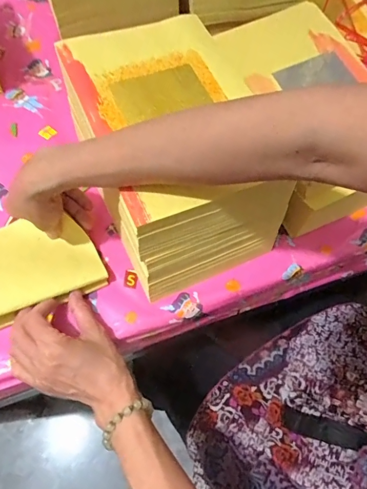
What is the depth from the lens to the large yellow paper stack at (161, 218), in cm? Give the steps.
Edge pixels: (126, 28), (233, 267)
Actual span across the view ~ 29.2 cm
Span in pixels = sqrt((233 - 126)**2 + (267 - 28)**2) = 262 px
Focal length ~ 390 px
Depth = focal length * actual span / span in pixels = 390 * 29.2 / 262 = 43.5 cm
